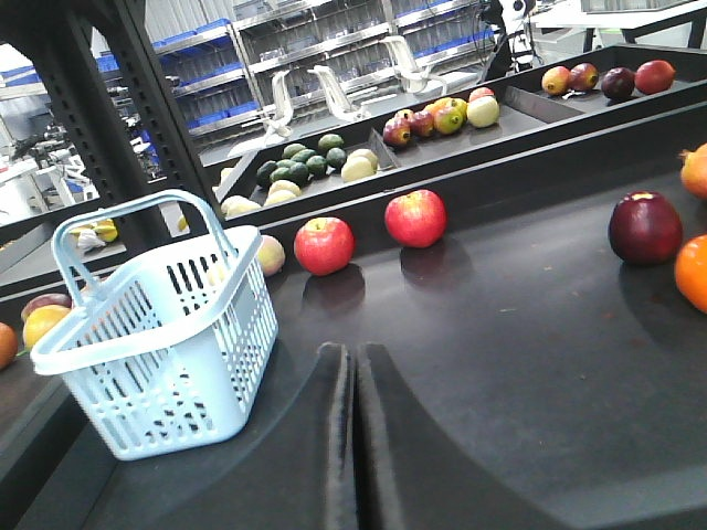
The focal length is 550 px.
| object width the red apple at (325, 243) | 0.10 m. |
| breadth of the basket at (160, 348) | 0.27 m. |
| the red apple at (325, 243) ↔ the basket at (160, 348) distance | 0.40 m. |
